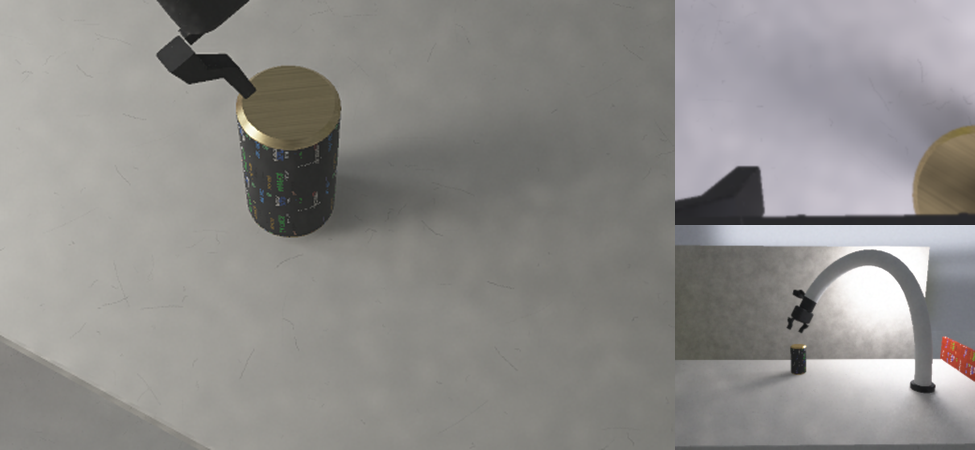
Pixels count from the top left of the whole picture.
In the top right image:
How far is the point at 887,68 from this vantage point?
13.88 inches

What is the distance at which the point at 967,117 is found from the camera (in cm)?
31.3

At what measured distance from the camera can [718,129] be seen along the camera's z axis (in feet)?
1.46

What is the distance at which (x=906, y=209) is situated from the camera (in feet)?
1.10

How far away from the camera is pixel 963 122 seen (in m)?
0.32

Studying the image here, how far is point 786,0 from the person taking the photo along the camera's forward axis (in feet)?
1.35

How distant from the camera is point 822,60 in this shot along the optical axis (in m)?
0.39

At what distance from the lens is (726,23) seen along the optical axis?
1.474ft

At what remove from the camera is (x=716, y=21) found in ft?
1.50

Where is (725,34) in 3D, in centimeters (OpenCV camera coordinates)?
(-9.3, -7.7, 44.9)
